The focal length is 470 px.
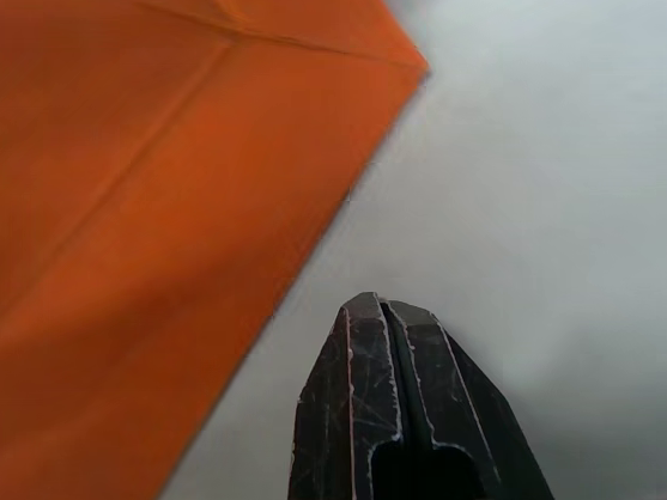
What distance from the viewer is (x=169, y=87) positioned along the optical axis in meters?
0.130

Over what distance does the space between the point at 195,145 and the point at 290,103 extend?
2.7 centimetres

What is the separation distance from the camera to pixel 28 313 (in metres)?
0.115

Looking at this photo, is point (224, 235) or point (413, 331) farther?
point (224, 235)

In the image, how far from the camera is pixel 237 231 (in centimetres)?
11.7

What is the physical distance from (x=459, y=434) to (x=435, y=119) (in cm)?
8.3

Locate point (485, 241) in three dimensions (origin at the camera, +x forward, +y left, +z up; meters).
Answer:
(0.103, -0.034, 0.002)

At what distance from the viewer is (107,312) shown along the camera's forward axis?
4.47 inches

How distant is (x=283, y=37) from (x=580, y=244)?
0.300 feet

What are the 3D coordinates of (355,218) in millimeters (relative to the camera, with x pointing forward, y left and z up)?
(116, -5, 8)

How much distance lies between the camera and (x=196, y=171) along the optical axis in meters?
0.123

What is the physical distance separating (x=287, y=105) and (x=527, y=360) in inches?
3.34

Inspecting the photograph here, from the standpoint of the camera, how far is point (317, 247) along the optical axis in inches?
4.58

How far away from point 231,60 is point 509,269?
92 mm

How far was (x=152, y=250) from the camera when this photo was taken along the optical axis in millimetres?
117

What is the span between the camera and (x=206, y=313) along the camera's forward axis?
11.3cm

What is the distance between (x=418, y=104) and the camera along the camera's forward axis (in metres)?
0.122

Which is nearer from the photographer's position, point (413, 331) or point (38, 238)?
point (413, 331)

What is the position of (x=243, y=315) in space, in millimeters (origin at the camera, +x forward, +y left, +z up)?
(113, 21, -16)
